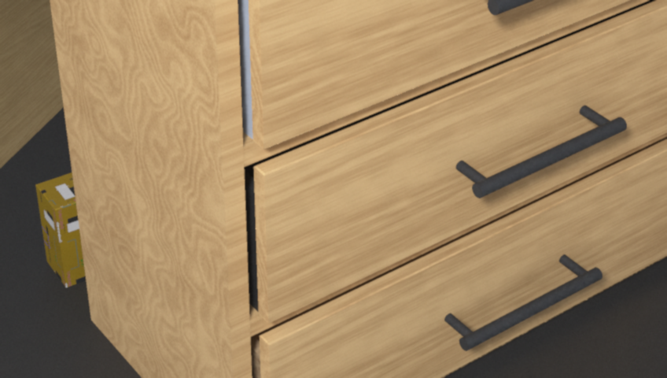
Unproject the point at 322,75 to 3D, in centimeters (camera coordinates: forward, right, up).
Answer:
(86.2, -0.7, 6.9)

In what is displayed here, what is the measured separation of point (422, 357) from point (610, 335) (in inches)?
7.51

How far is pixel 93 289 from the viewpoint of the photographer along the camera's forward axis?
115.7cm

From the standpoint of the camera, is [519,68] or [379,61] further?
[519,68]

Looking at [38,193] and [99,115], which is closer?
[99,115]

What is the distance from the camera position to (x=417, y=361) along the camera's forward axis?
42.62 inches

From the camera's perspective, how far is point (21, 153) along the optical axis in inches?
54.46

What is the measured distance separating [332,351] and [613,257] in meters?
0.299

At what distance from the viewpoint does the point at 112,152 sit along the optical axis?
3.313ft

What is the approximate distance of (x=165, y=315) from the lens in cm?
104.0

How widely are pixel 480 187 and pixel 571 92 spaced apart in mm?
121

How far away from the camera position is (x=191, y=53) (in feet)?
2.772

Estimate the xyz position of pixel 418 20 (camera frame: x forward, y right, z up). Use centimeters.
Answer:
(88.9, 5.4, 10.7)

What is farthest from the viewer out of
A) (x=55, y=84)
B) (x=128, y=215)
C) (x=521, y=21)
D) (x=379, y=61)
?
(x=55, y=84)

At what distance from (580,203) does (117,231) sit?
1.190ft

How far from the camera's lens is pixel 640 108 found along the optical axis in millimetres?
1094

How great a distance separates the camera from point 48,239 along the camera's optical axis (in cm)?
122.1

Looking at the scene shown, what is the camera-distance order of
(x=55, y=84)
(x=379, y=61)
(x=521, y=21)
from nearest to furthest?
(x=379, y=61) < (x=521, y=21) < (x=55, y=84)

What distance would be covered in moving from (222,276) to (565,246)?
12.99 inches

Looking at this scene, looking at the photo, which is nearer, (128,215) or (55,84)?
(128,215)

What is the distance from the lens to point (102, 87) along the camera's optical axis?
982mm

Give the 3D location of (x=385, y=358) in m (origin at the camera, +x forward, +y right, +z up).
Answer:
(1.055, 0.039, -0.128)

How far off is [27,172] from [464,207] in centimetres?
51.8
